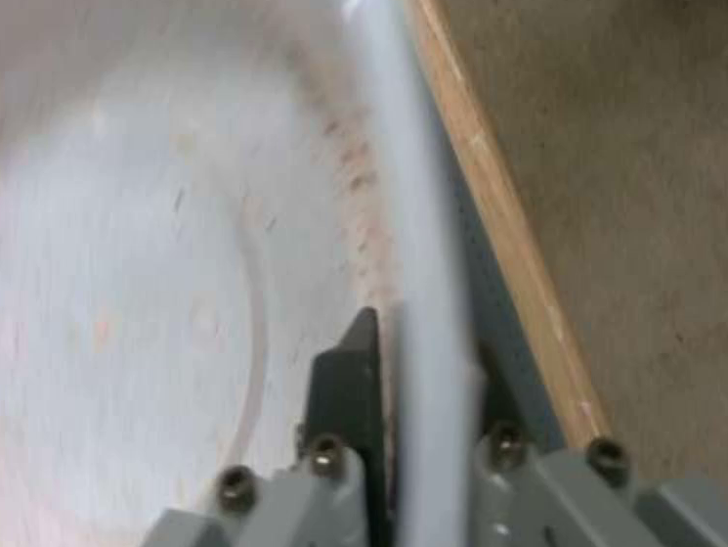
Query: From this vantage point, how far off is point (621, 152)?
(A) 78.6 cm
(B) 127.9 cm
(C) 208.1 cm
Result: (A) 78.6 cm
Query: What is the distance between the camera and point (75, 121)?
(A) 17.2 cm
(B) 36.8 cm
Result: (A) 17.2 cm
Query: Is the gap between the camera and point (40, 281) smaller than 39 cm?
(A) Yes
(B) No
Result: (A) Yes
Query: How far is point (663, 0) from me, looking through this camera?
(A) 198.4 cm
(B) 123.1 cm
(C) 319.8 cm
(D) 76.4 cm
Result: (D) 76.4 cm
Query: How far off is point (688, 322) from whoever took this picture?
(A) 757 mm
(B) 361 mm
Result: (A) 757 mm
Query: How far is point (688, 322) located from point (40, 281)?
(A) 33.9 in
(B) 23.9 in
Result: (A) 33.9 in
